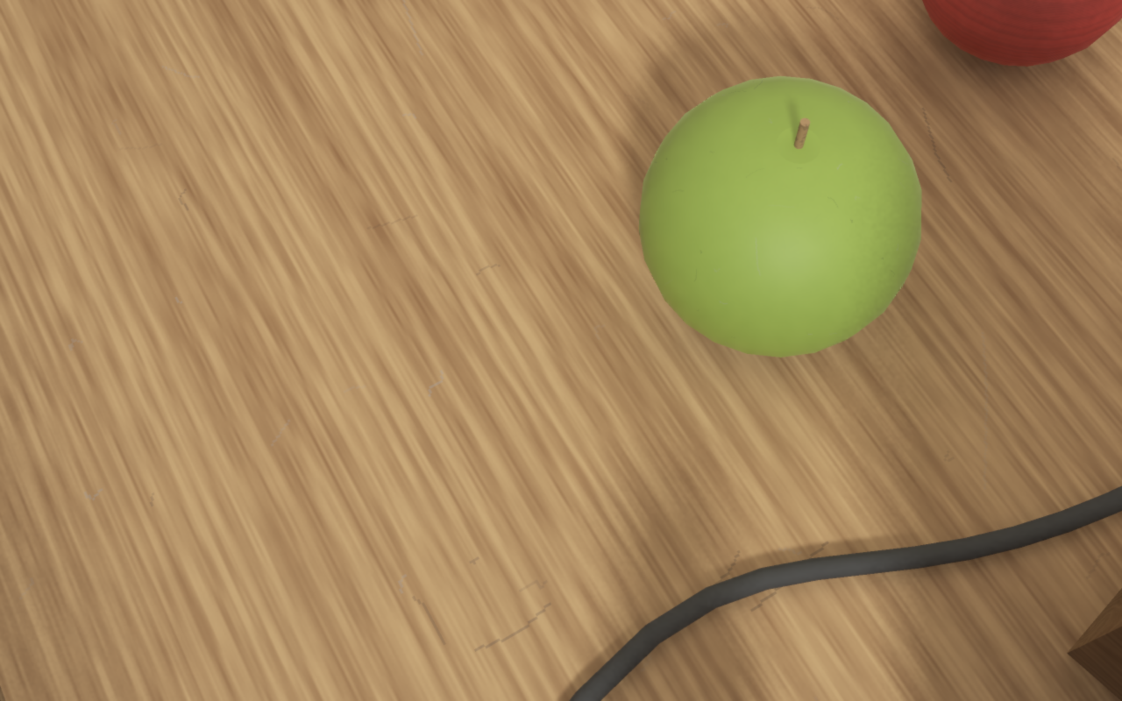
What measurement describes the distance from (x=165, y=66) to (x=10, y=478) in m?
0.154

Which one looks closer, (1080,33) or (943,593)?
(943,593)

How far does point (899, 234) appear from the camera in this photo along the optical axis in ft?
1.030

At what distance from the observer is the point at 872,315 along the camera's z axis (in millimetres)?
328

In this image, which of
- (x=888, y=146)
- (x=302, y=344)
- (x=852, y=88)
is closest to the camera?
(x=888, y=146)

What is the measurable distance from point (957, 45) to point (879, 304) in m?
0.122

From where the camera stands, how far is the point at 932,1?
0.385 meters

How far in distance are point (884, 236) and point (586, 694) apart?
0.477 feet

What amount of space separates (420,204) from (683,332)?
0.097 meters

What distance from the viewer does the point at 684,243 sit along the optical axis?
0.317 m

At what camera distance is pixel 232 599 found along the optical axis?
13.25 inches

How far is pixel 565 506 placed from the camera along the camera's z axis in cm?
34.6

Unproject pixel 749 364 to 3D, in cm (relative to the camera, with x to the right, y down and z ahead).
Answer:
(5.8, 0.4, 36.4)

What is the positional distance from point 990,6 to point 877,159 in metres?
0.093

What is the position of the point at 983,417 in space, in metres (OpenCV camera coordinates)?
(0.127, 0.020, 0.355)

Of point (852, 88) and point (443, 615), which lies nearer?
point (443, 615)

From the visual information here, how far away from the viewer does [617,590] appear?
0.336 m

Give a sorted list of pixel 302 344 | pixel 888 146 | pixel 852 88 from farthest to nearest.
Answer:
pixel 852 88 → pixel 302 344 → pixel 888 146

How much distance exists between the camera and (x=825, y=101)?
318 millimetres

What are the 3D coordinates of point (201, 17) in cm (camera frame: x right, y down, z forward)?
(-12.9, -11.9, 42.4)

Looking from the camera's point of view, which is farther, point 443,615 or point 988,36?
point 988,36

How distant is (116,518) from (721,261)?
0.191 m

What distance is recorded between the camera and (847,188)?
12.03 inches
